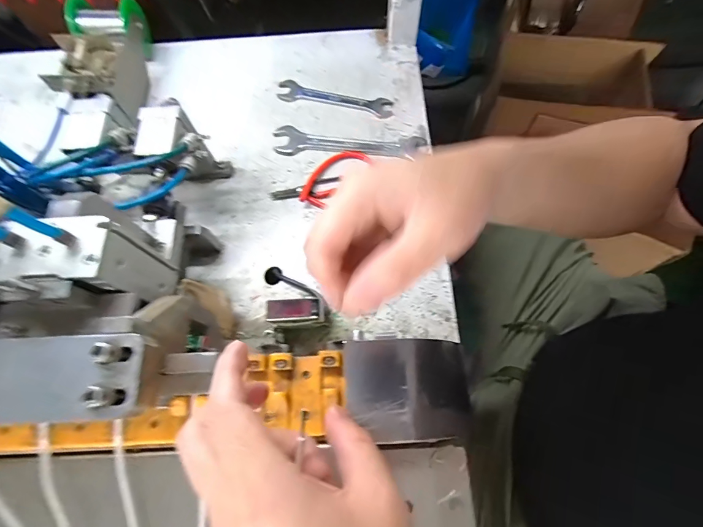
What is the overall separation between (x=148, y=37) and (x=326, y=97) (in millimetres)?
305

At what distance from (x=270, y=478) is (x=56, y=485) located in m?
0.197

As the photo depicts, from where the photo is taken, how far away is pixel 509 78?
3.409 feet

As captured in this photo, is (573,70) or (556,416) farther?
(573,70)

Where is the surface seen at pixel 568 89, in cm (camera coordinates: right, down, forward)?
(64.6, -52.0, 107.4)

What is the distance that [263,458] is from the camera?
0.472ft

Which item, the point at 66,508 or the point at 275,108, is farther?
the point at 275,108

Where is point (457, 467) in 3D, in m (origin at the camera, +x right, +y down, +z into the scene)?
(0.067, 0.129, 0.228)

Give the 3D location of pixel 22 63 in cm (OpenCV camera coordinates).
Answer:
(-52.6, -32.0, 57.6)

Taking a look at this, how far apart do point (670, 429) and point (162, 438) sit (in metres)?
0.504

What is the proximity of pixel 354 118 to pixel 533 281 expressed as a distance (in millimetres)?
329

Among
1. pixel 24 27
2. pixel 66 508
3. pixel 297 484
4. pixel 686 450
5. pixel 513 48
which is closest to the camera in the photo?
pixel 297 484

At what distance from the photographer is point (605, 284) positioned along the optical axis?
423 mm

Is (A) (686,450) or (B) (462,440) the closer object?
(B) (462,440)

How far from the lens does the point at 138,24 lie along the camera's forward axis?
1.668ft

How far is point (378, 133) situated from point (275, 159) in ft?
0.459

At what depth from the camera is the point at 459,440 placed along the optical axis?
23.6 cm

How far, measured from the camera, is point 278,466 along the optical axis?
5.67 inches

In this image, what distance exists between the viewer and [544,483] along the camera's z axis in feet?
1.348

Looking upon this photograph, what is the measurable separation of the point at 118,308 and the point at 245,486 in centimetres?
15.9

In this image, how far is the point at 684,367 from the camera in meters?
0.398

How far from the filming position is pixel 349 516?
14.7 cm

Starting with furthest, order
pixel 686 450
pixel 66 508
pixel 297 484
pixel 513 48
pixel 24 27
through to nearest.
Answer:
pixel 24 27 → pixel 513 48 → pixel 686 450 → pixel 66 508 → pixel 297 484
